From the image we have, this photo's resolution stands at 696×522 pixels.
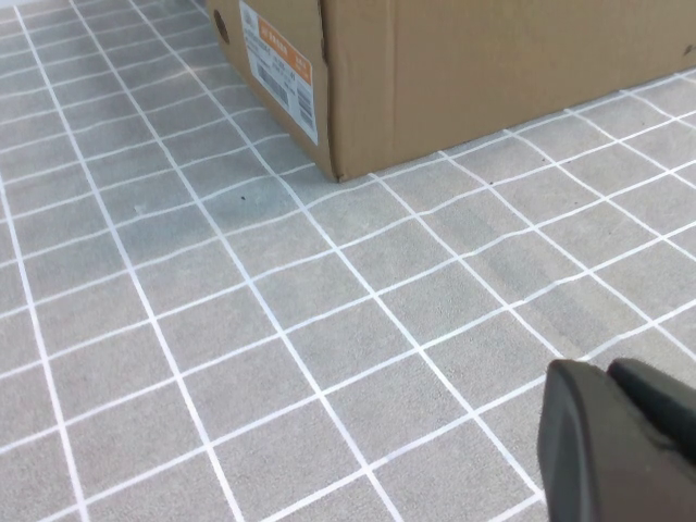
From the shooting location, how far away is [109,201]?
1.224 feet

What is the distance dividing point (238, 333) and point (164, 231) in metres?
0.089

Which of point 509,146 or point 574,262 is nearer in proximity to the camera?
point 574,262

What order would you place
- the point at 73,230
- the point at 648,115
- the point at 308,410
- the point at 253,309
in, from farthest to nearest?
the point at 648,115
the point at 73,230
the point at 253,309
the point at 308,410

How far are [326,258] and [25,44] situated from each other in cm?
36.6

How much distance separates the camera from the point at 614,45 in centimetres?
41.9

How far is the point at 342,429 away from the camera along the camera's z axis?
0.256 metres

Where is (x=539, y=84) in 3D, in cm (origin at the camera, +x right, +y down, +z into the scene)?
(12.0, -11.8, 40.8)

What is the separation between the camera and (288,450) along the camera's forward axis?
0.250m

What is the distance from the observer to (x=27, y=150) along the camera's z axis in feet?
1.367

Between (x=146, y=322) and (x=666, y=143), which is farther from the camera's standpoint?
(x=666, y=143)

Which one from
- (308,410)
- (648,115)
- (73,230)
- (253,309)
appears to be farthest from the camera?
(648,115)

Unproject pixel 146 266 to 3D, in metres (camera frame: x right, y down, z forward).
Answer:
(-0.099, -0.004, 0.331)

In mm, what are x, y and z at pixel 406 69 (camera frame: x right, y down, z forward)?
(33, -112, 357)

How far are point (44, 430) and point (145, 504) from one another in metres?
0.058

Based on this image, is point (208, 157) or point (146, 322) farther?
point (208, 157)

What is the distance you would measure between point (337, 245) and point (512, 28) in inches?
6.41

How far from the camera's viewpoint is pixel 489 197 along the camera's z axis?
1.182 ft

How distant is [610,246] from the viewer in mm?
326

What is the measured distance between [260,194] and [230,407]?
145mm

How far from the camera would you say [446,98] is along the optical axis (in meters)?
0.382

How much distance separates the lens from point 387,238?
0.339 meters

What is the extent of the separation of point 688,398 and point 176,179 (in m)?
0.340
